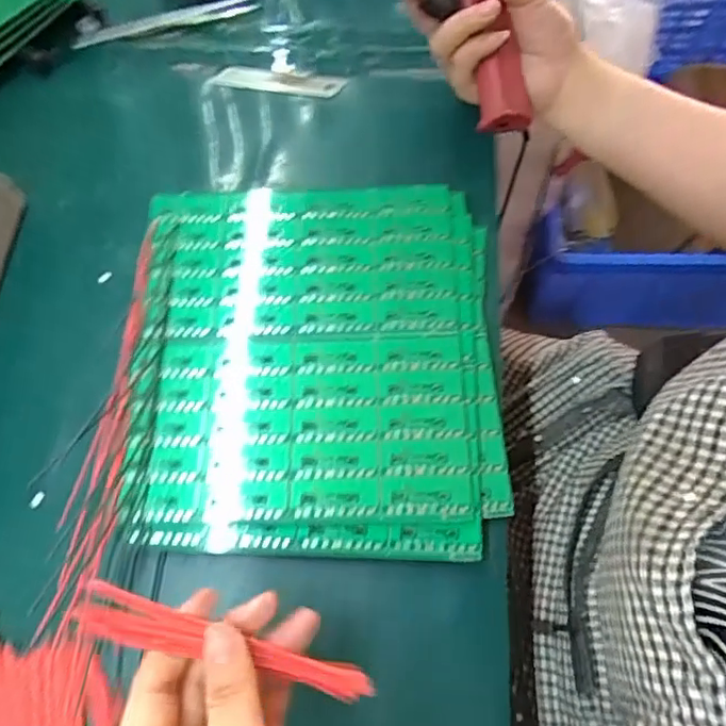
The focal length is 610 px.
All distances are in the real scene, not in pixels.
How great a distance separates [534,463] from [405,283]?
0.185 meters

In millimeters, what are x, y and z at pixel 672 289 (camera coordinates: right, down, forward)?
(510, -122, 1008)

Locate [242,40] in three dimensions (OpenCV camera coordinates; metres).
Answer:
(-0.093, -0.249, 0.473)

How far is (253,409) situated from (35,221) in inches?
8.54

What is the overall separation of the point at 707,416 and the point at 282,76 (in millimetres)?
373

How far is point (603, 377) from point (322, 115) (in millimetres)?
288

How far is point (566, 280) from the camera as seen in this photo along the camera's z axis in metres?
1.004

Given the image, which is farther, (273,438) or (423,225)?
(423,225)

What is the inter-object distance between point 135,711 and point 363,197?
0.979 ft

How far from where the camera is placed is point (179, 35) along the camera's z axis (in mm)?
469

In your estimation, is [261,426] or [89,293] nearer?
[261,426]

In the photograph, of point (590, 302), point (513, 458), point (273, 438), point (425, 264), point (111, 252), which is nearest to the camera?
point (273, 438)

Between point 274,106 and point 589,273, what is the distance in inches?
26.96

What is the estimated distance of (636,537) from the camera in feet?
0.797

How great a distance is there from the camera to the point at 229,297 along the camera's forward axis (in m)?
0.369

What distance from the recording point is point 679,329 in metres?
1.092

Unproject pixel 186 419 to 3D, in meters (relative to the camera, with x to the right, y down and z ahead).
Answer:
(-0.098, 0.032, 0.340)

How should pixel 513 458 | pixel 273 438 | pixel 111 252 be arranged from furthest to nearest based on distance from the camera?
pixel 513 458 > pixel 111 252 > pixel 273 438

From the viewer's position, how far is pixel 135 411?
1.124 ft

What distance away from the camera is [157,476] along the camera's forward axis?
329mm

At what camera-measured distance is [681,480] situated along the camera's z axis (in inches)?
10.12

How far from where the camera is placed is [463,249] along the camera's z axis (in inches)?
15.13

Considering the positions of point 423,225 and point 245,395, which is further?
point 423,225
